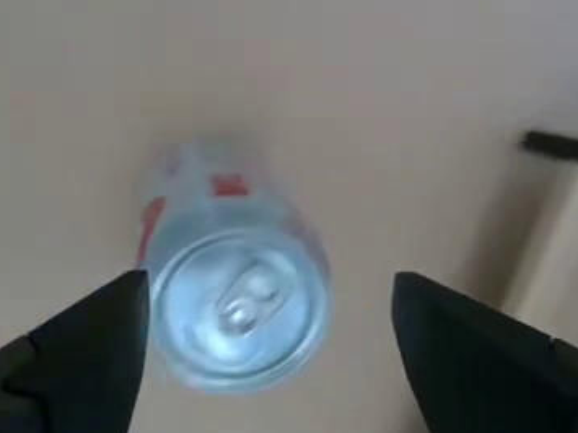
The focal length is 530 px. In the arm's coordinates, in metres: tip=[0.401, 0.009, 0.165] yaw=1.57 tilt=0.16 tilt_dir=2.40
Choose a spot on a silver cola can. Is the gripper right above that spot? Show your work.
Silver cola can: pixel (230, 249)
Going straight down, the gripper lands at: (245, 234)
Offset right in the picture: about -0.005 m
Offset up in the picture: about -0.005 m
Picture right, in the arm's axes = (cos(yaw), sin(yaw)) = (cos(1.57), sin(1.57)) = (0.001, 1.000)
Picture up, in the arm's axes = (-sin(yaw), cos(yaw)) = (-1.000, 0.001)
Move = offset right * picture right + offset up * picture up = -0.005 * (0.001, 1.000) + (-0.005) * (-1.000, 0.001) = (0.005, -0.005) m
New position = tip + move = (0.401, 0.009) + (0.005, -0.005) = (0.406, 0.004) m
Length of the move = sqrt(0.005^2 + (-0.005)^2) = 0.007 m
Lined up (within 0.02 m)? 0.007 < 0.02, so yes
